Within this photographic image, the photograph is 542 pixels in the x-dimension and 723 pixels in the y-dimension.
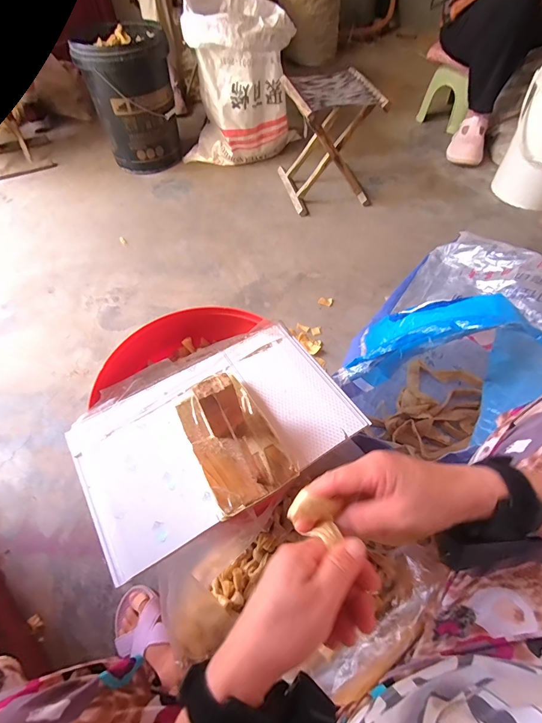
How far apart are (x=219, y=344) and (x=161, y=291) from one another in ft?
2.137

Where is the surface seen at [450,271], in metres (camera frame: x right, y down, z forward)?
(0.499, -0.245, 1.008)

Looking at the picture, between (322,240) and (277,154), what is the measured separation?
0.537m

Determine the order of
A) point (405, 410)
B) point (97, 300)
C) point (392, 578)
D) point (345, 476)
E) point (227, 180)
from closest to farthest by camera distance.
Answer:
point (345, 476), point (392, 578), point (405, 410), point (97, 300), point (227, 180)

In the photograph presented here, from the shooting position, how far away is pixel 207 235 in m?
1.191

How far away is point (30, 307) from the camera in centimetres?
102.6

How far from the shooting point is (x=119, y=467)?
0.371m

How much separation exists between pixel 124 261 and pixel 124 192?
0.402 m

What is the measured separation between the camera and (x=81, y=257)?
1131 mm

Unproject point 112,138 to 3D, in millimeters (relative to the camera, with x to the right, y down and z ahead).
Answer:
(-602, -836, 1345)

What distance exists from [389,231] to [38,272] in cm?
115.7

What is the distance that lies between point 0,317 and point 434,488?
4.009 feet

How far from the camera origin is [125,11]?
1.775 metres

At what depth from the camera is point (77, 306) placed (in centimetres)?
100.4

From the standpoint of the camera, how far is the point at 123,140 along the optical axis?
1.320 metres

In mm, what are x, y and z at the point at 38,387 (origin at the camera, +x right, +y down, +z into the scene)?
(-596, 71, 851)

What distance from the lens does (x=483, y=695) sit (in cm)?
24.9

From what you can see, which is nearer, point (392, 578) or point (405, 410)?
point (392, 578)

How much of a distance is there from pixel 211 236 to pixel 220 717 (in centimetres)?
119.4

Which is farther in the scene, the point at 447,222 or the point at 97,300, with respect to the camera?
the point at 447,222

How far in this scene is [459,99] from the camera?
56.10 inches

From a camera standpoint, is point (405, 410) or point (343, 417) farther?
point (405, 410)

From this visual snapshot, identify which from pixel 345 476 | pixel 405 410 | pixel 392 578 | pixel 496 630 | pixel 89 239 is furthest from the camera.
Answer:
pixel 89 239
